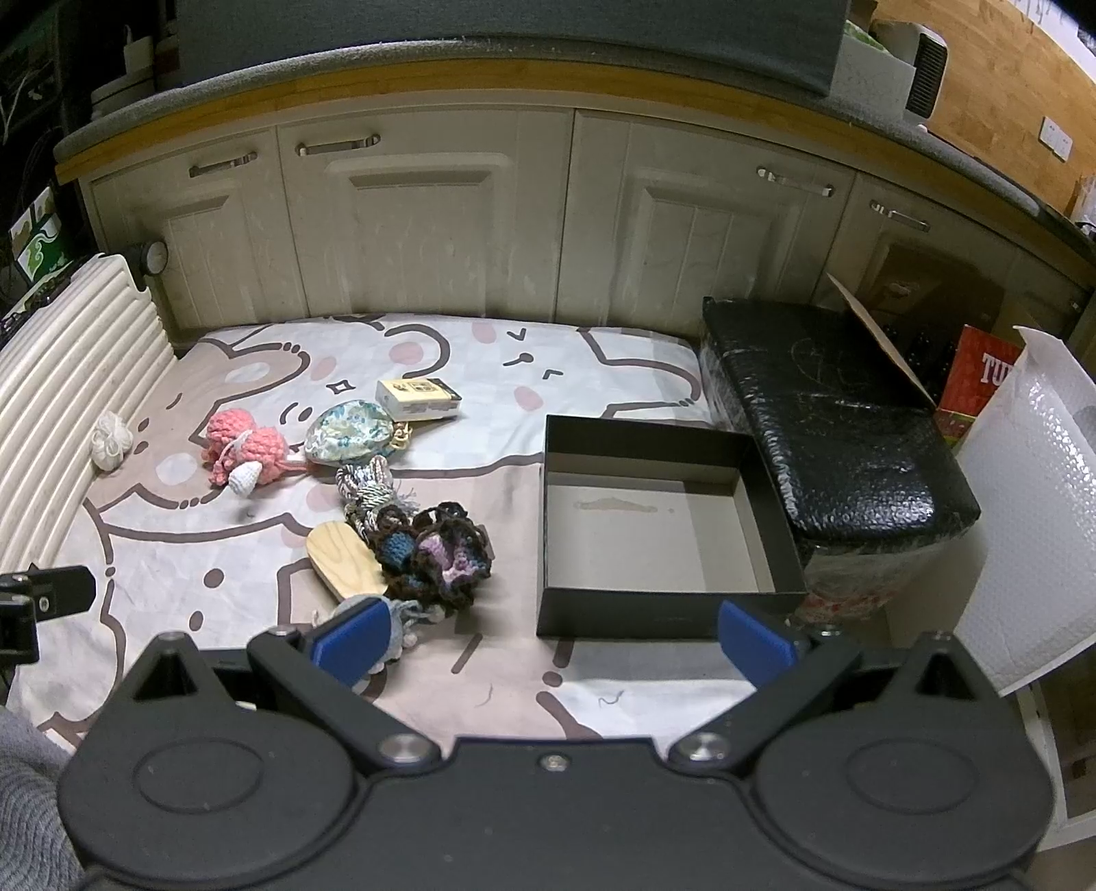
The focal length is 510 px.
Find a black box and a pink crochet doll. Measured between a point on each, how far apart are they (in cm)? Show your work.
Black box: pixel (659, 521), depth ~ 45.0 cm
Pink crochet doll: pixel (245, 453), depth ~ 40.4 cm
Offset in the image plane ~ 38.3 cm
Depth offset = 45.0 - 40.4 = 4.6 cm
Total distance = sqrt(offset in the image plane**2 + depth offset**2) = sqrt(38.3**2 + 4.6**2) = 38.6 cm
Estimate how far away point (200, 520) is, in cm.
39.9
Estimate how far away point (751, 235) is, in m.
0.545
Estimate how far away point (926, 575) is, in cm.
49.6
